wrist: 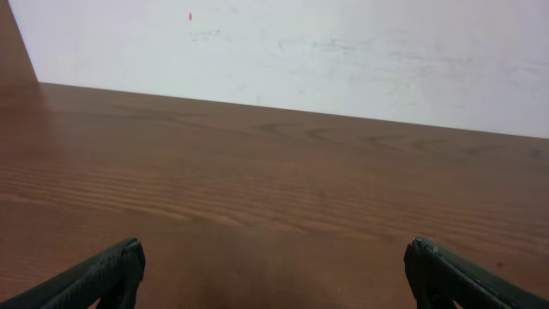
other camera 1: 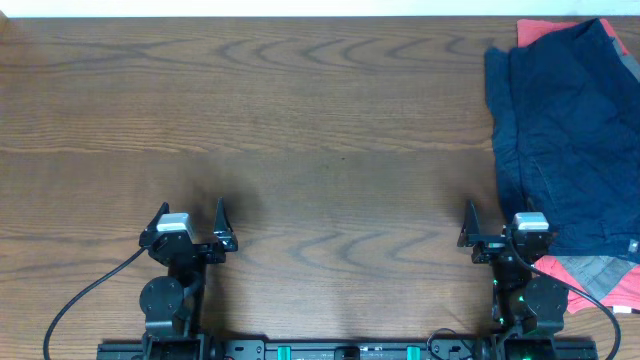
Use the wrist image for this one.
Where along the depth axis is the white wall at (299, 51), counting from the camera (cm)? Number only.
55.5

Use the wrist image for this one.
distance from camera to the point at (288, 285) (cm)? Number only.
26.1

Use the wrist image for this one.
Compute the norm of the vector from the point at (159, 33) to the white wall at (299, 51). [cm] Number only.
28.3

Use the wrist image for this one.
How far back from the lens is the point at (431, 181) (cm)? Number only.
43.1

